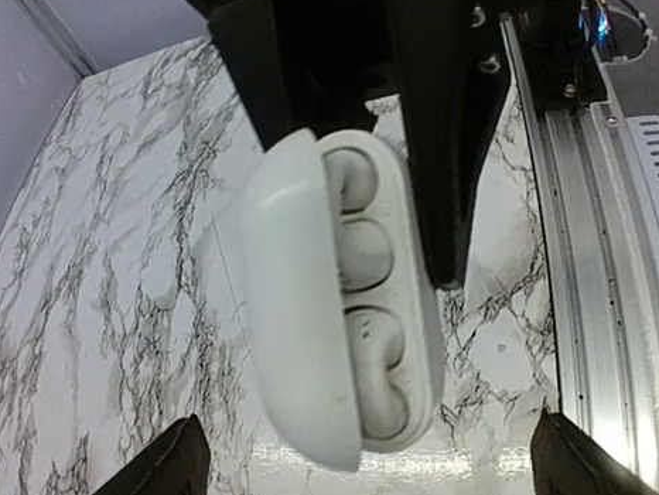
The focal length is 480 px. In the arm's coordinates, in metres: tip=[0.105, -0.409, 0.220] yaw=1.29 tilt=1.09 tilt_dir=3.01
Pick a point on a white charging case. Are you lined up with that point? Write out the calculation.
White charging case: at (297, 307)
Where the gripper would land if it went straight down: (369, 446)
Offset right in the picture ≈ -0.005 m
Offset up in the picture ≈ 0.021 m
Picture right, in the arm's axes = (cos(yaw), sin(yaw)) = (cos(1.29), sin(1.29)) = (0.277, 0.961)
Picture up, in the arm's axes = (-sin(yaw), cos(yaw)) = (-0.961, 0.277)
Move = offset right · picture right + offset up · picture up = -0.005 · (0.277, 0.961) + 0.021 · (-0.961, 0.277) = (-0.022, 0.001) m
Target = tip + move = (0.105, -0.409) + (-0.022, 0.001) = (0.083, -0.408) m
Length of the move = √((-0.022)² + 0.001²) = 0.022 m
Lined up (within 0.02 m)? 0.022 ≥ 0.02, so no
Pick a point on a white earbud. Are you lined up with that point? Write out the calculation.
White earbud: at (374, 330)
Where the gripper would land if it went straight down: (369, 446)
Offset right in the picture ≈ 0.007 m
Offset up in the picture ≈ 0.020 m
Picture right, in the arm's axes = (cos(yaw), sin(yaw)) = (cos(1.29), sin(1.29)) = (0.277, 0.961)
Picture up, in the arm's axes = (-sin(yaw), cos(yaw)) = (-0.961, 0.277)
Move = offset right · picture right + offset up · picture up = 0.007 · (0.277, 0.961) + 0.020 · (-0.961, 0.277) = (-0.017, 0.012) m
Target = tip + move = (0.105, -0.409) + (-0.017, 0.012) = (0.088, -0.397) m
Length of the move = √((-0.017)² + 0.012²) = 0.021 m
Lined up (within 0.02 m)? 0.021 ≥ 0.02, so no
